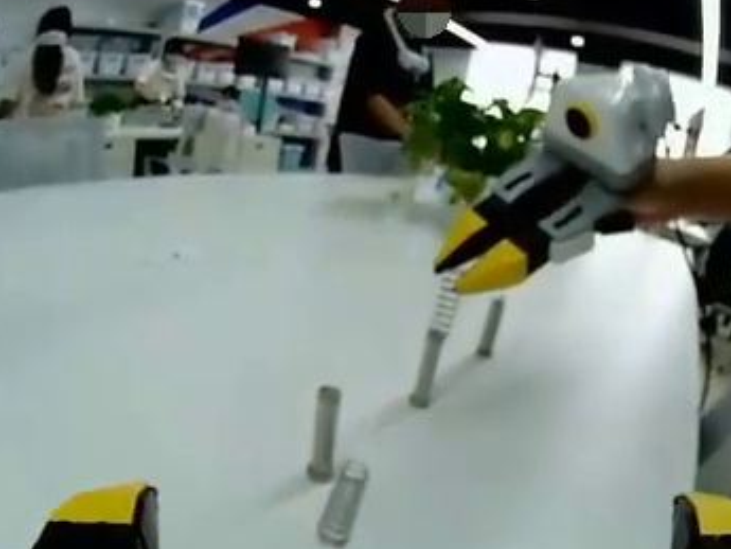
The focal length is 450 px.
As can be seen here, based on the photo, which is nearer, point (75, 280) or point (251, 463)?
point (251, 463)

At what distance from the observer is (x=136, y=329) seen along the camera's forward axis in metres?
0.359

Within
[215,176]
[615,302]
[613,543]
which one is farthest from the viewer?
[215,176]

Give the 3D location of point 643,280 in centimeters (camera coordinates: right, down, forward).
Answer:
(58.0, 1.0, 81.6)

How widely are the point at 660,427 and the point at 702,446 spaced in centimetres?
7.9

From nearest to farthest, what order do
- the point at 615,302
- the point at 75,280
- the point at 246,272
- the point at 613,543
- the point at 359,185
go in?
the point at 613,543 → the point at 75,280 → the point at 246,272 → the point at 615,302 → the point at 359,185

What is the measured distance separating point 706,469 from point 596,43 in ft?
17.673

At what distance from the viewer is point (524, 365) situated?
0.398m

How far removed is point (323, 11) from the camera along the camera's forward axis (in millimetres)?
5069

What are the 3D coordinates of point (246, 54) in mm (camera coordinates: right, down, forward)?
(-1107, -1955, 3586)

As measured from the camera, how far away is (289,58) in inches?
150.05

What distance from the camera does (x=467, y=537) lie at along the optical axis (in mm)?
203

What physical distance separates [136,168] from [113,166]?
13.47 inches

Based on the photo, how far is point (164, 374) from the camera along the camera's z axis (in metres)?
0.305

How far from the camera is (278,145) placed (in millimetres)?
3507

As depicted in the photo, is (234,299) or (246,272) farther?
(246,272)

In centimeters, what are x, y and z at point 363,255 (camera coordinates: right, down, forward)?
(-0.4, -2.8, 66.8)

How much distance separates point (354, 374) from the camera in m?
0.350

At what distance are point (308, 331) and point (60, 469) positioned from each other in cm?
25.6

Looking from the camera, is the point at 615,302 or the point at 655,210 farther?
the point at 615,302

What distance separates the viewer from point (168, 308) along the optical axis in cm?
40.7

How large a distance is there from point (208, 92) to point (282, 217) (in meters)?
4.598

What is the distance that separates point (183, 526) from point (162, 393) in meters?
0.119
